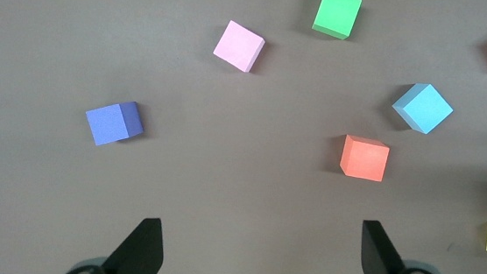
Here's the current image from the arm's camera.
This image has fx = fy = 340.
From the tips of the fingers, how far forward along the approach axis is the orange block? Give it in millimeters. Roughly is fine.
400

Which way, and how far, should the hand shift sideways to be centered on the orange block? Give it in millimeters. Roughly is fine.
146 right

